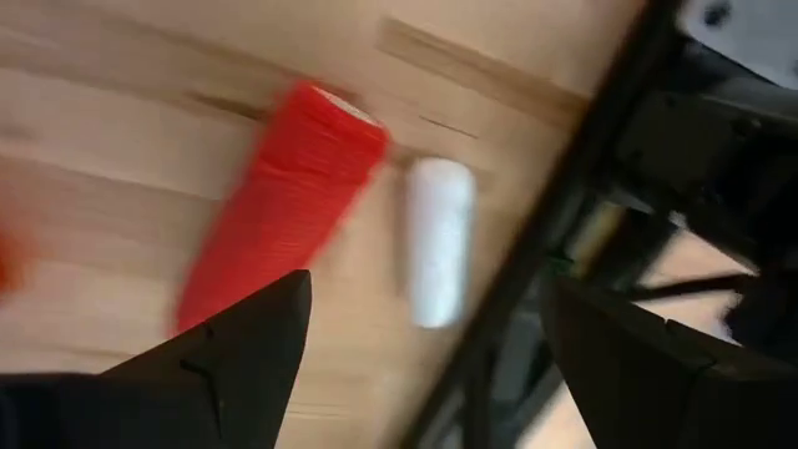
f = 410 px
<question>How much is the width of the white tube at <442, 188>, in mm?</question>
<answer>32 millimeters</answer>
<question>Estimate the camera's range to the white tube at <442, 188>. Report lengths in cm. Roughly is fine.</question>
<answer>19 centimeters</answer>
